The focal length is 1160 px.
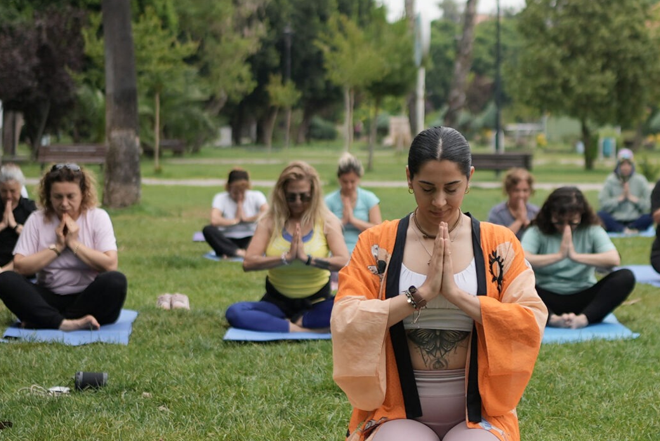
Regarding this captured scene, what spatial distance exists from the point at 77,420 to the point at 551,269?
13.9 feet

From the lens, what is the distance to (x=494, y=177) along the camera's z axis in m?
28.4

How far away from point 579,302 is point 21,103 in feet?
91.0

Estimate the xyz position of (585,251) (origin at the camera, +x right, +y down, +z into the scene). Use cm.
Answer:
(198, 25, 890)

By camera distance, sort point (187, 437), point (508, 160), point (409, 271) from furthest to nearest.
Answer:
point (508, 160) > point (187, 437) > point (409, 271)

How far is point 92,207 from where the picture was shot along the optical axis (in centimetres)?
872

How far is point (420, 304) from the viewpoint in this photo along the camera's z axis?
14.0 feet

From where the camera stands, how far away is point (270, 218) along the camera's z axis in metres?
8.79

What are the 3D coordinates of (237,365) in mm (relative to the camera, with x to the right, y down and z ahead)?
(-561, 897, 7499)

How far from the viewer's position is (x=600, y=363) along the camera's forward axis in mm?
7354

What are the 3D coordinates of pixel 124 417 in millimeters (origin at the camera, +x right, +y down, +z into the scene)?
(-1000, 965, 6068)

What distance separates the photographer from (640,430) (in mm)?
5573

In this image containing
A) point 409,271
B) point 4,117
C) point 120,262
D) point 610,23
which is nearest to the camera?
point 409,271

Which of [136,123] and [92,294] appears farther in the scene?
[136,123]

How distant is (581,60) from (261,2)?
20680 millimetres

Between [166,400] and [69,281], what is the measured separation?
259cm

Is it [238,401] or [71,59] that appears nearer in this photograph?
[238,401]

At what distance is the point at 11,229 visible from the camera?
36.8 ft

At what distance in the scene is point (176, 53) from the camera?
3104 cm

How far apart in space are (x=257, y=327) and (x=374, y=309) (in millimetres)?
4548

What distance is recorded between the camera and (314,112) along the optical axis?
6983 centimetres

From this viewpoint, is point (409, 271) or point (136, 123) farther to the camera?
point (136, 123)

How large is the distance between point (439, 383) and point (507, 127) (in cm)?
7388
